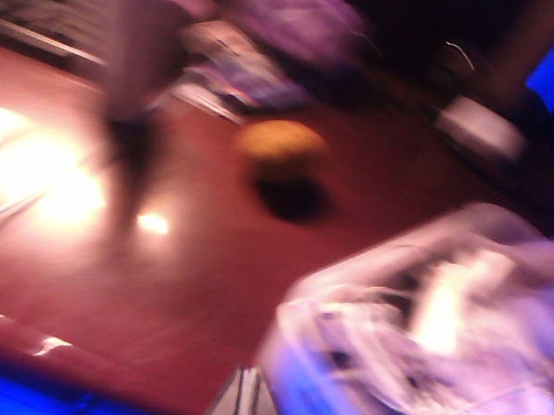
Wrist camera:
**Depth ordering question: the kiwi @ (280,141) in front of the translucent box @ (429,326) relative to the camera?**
no

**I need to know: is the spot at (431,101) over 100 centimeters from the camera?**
no

